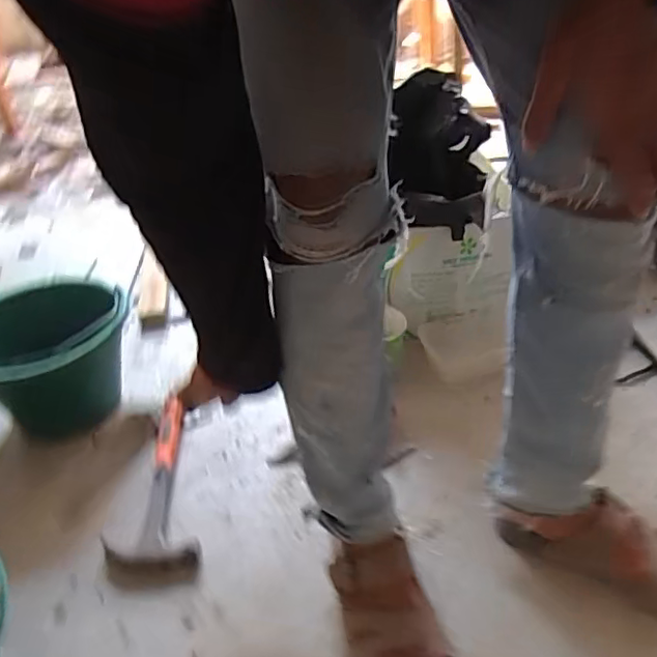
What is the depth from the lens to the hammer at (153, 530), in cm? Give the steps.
Edges: (171, 394), (191, 576)
Physical size across the view ≈ 25.9 cm
Apparent size = √((191 − 171)² + (576 − 394)²) = 183 px
Focal length ≈ 600 px
Depth = focal length × physical size ÷ apparent size = 600 × 25.9 ÷ 183 = 84.9 cm
